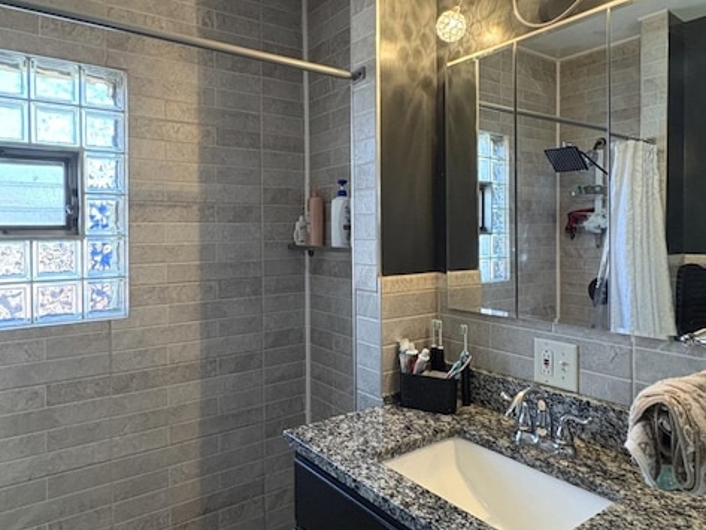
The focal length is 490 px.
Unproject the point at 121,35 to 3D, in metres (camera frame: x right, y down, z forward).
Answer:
(-0.90, -0.90, 1.92)

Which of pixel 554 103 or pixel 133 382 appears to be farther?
pixel 133 382

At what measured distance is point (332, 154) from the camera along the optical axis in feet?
7.37

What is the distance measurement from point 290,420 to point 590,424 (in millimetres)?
1477

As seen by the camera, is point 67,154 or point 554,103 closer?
point 554,103

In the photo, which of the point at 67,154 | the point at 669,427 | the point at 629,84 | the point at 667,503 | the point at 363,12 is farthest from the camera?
the point at 67,154

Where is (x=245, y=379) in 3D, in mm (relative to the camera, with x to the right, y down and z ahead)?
(-484, 517, 2256)

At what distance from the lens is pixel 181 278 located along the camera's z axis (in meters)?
2.09

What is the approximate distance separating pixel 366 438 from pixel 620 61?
116cm

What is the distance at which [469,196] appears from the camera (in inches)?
62.5

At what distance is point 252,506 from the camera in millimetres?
2298

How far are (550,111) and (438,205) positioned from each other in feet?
1.56

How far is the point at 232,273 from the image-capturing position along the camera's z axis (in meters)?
2.21

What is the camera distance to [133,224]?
198 centimetres

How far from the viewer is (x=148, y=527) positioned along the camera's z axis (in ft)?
6.73

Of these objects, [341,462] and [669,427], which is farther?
[341,462]

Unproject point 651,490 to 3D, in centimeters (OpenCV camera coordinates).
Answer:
(63, 48, 105)

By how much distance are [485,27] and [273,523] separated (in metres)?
2.26

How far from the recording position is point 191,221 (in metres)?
2.10

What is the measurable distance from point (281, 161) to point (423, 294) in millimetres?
1040

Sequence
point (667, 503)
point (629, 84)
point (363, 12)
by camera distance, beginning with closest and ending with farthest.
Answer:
1. point (667, 503)
2. point (629, 84)
3. point (363, 12)

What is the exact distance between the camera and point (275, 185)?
230 cm

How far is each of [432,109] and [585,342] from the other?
0.89m
